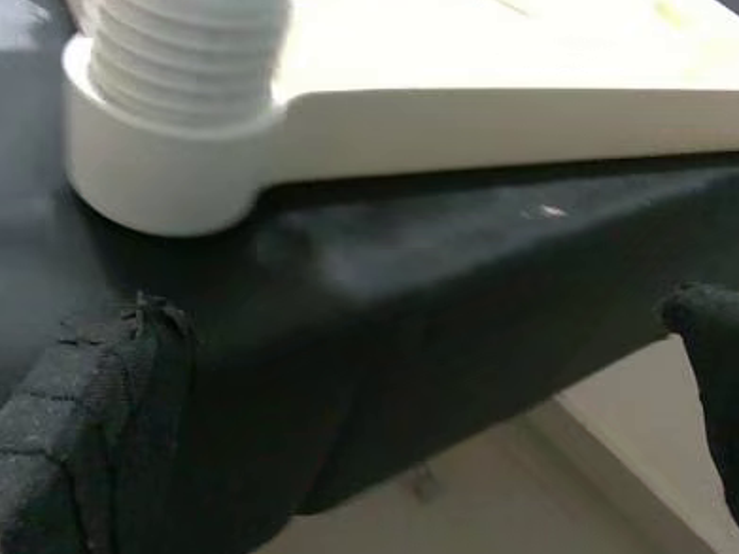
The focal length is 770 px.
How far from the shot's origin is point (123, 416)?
0.258ft

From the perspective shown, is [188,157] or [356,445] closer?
[188,157]

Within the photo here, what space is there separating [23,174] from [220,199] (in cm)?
5.1

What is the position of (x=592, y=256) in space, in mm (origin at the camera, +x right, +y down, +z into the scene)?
(85, -8, 291)

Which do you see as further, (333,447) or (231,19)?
(333,447)

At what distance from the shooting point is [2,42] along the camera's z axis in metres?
0.23

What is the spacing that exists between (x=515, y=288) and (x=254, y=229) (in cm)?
9.7

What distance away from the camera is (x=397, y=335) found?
230mm

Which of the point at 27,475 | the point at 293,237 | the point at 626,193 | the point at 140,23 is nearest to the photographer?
the point at 27,475

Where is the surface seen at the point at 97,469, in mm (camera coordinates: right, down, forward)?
(-26, 18, 73)

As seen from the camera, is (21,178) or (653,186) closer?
(21,178)

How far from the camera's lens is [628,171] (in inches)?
12.86

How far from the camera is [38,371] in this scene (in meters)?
0.08

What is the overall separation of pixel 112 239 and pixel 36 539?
0.14 meters

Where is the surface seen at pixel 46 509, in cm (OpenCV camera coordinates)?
(-2.7, 1.9, 6.5)

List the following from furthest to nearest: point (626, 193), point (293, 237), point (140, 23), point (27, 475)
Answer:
point (626, 193) > point (293, 237) > point (140, 23) > point (27, 475)

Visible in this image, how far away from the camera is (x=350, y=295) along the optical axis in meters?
0.22

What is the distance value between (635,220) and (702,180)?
6.3 cm

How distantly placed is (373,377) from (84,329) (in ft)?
0.51

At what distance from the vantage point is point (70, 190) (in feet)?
0.65

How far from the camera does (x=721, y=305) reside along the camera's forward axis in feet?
0.32

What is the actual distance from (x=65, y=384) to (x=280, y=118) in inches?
5.29

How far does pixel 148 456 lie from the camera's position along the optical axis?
0.281 ft
